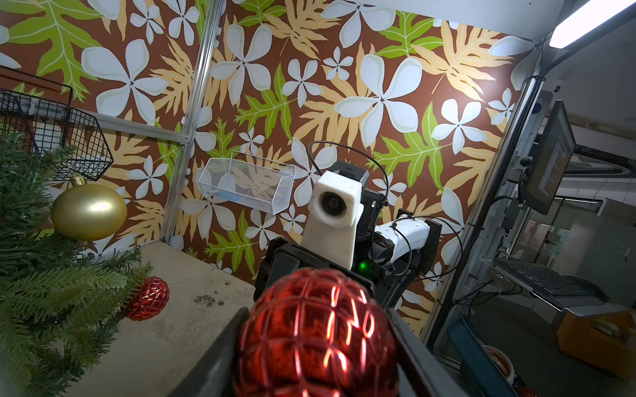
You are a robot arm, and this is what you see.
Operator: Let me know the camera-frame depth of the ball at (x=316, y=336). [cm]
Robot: 6.1 cm from the camera.
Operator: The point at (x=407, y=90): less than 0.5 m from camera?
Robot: No
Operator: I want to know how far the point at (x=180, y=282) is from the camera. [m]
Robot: I'd say 0.684 m.
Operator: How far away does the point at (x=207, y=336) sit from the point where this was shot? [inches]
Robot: The depth is 21.3 in.
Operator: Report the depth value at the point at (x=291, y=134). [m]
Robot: 0.774 m or so.
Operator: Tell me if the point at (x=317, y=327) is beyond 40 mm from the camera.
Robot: Yes
